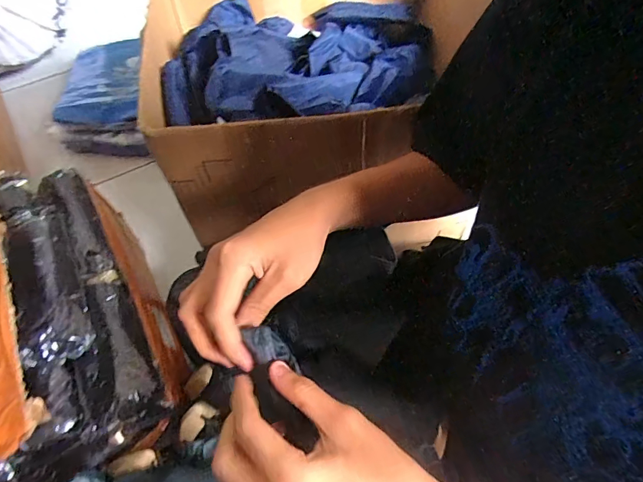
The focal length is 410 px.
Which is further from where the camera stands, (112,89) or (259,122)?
(112,89)

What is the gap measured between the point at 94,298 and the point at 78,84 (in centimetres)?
57.5

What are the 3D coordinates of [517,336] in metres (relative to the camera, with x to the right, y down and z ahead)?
(0.195, 0.095, 0.409)

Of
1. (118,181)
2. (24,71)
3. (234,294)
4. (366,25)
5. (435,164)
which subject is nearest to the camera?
(234,294)

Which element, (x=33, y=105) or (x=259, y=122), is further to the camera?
(x=33, y=105)

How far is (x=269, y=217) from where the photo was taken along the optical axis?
0.302 metres

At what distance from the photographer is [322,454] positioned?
21.4 cm

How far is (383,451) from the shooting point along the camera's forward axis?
226 mm

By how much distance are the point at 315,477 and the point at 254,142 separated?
0.325 meters

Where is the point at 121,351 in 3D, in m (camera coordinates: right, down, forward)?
(-0.209, 0.115, 0.420)

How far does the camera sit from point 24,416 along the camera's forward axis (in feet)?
0.902

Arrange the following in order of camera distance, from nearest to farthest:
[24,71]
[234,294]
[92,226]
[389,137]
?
[234,294] < [389,137] < [92,226] < [24,71]

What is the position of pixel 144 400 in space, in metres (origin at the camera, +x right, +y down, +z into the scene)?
(-0.178, 0.160, 0.405)

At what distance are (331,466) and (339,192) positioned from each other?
0.198 m

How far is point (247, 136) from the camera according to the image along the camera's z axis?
42.1cm

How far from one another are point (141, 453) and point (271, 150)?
0.326m

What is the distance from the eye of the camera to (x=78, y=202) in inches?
20.13

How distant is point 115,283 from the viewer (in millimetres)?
474

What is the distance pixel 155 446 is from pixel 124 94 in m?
0.683

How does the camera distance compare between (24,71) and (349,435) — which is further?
(24,71)

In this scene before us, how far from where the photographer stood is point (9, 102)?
91.8cm

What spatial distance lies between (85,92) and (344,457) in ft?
2.795

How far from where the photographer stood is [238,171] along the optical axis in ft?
1.512
